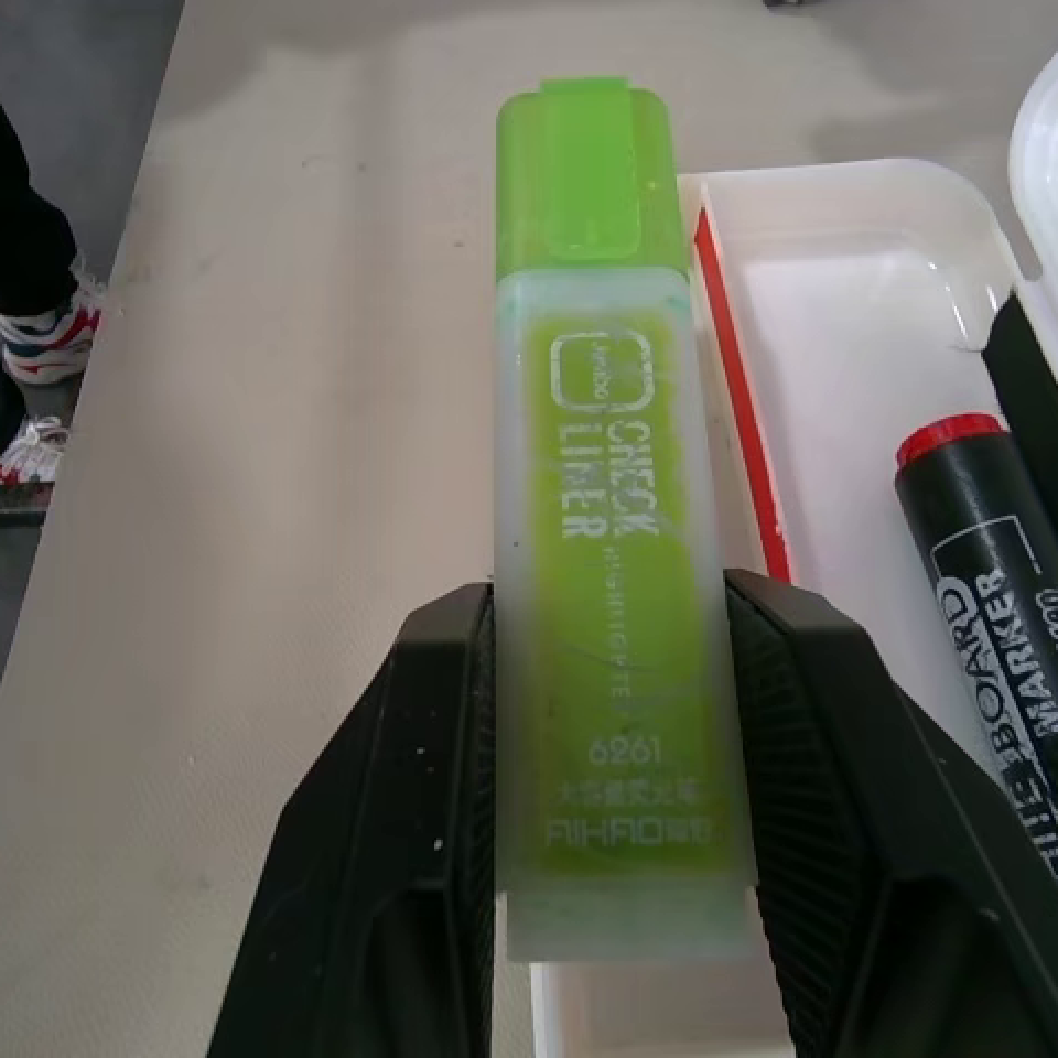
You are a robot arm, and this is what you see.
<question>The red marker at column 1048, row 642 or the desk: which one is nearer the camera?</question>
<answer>red marker</answer>
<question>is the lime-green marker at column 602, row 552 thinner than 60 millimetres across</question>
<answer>yes</answer>
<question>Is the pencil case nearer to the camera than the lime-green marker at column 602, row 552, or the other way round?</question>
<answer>lime-green marker</answer>
